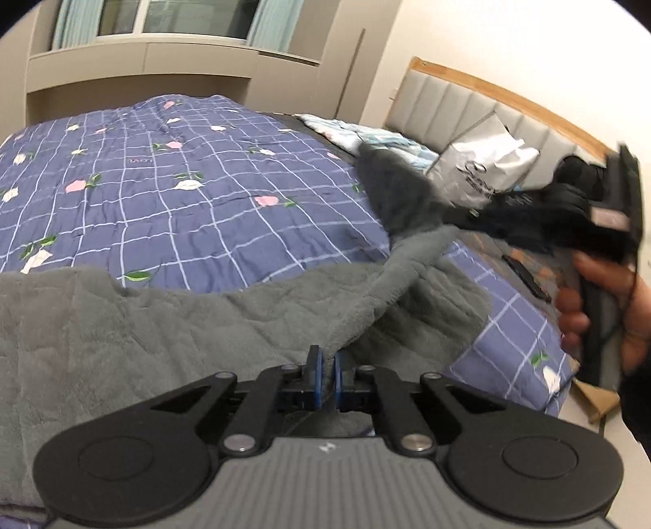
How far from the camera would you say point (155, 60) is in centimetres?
103.5

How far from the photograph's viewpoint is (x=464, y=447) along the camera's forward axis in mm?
54

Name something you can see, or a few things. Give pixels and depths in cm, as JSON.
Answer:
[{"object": "pale blue folded cloth", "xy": [366, 130], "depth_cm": 120.9}, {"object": "quilt", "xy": [195, 183], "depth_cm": 45.4}, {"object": "white plastic bag", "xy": [484, 167], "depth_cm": 75.8}, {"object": "padded grey headboard", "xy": [456, 106], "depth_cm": 134.1}, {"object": "grey fleece pants", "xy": [171, 322], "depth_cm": 22.3}]

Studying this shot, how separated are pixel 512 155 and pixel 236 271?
84.8 cm

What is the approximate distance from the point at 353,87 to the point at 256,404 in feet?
7.751

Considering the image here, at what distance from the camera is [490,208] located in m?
0.216

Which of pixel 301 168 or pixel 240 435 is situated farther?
pixel 301 168

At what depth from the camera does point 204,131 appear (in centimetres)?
68.9

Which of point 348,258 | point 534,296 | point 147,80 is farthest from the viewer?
point 147,80

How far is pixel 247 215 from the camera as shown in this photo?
0.402 metres

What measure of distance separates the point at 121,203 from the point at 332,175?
1.354ft

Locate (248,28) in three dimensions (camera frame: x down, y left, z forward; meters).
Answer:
(-2.026, 0.651, 1.701)

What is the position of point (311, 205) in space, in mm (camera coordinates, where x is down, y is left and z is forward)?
(-122, 29, 468)

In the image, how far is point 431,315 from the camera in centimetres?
30.3

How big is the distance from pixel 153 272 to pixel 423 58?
219.4cm

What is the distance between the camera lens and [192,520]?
35 mm

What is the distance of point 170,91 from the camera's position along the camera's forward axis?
129.9cm

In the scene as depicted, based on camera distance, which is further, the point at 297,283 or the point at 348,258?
the point at 348,258
